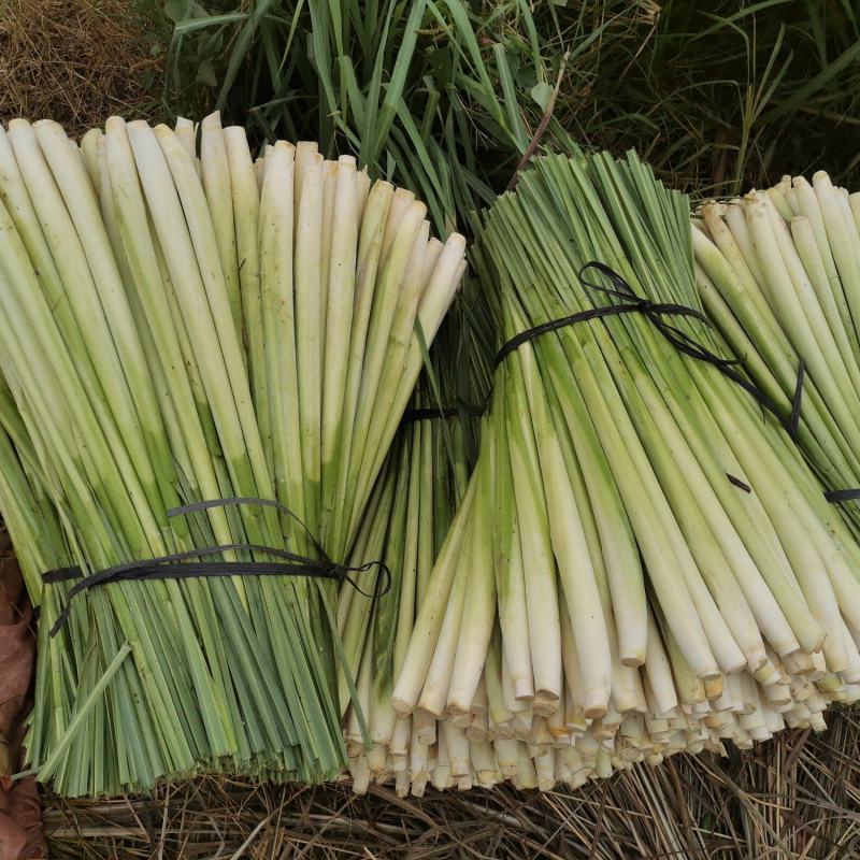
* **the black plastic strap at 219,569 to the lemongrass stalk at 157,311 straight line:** 178 mm
